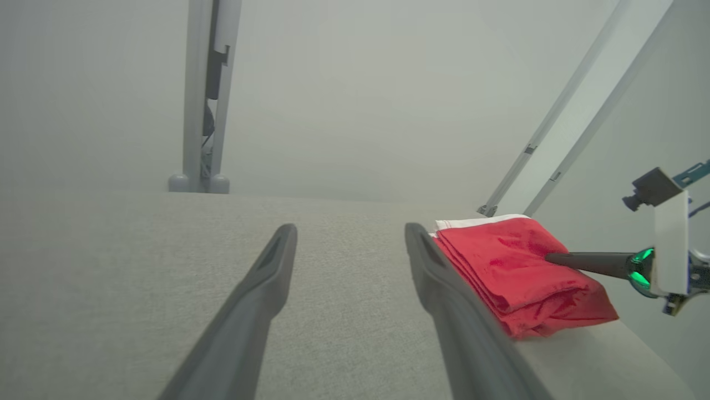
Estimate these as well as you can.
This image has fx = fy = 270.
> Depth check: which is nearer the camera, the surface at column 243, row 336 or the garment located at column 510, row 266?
The surface at column 243, row 336
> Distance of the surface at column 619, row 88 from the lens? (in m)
0.781 m
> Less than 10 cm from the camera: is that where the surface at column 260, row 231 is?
No
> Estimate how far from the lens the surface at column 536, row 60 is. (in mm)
768 mm
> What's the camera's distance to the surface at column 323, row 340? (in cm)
20.9 cm
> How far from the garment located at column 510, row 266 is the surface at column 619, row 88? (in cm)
89.4 cm
